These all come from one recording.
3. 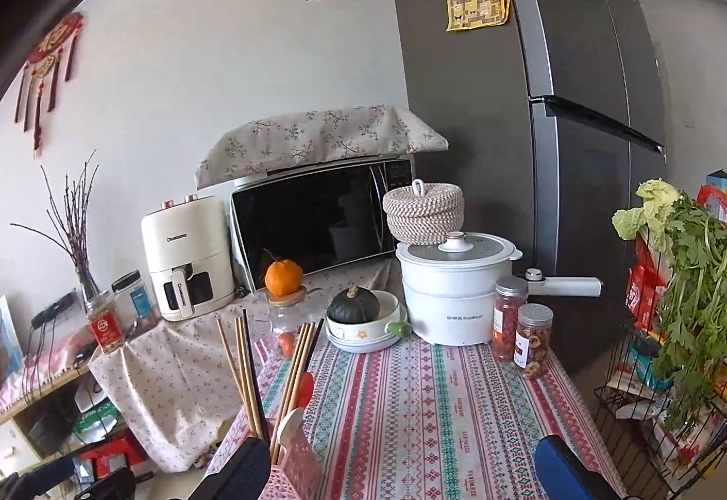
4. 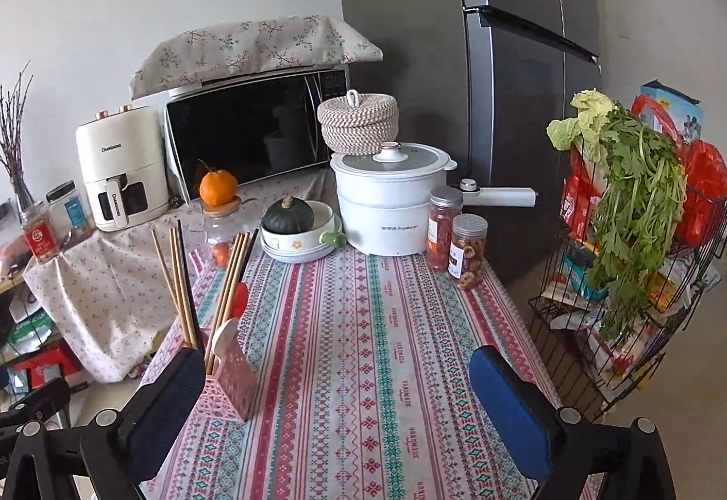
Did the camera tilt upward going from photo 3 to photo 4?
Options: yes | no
no
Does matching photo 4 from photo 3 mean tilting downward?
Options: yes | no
yes
